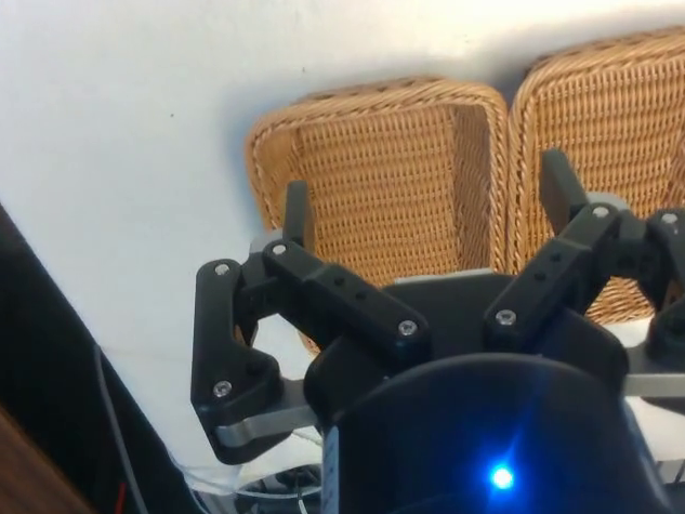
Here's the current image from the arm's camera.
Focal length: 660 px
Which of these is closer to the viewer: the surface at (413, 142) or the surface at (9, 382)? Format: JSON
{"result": "surface at (413, 142)"}
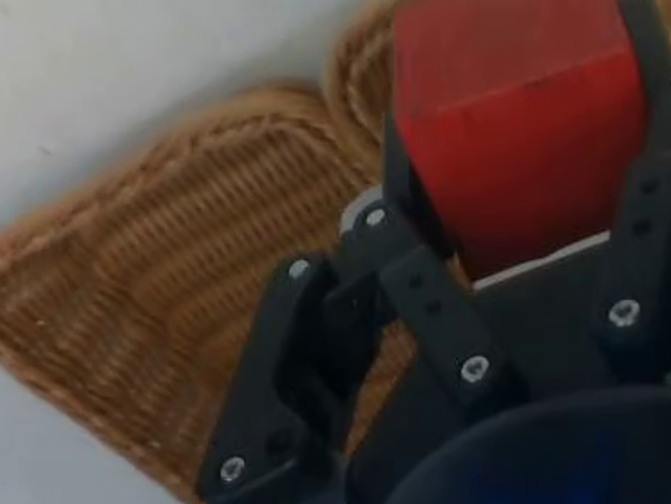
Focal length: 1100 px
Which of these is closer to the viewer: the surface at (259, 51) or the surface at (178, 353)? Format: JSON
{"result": "surface at (259, 51)"}
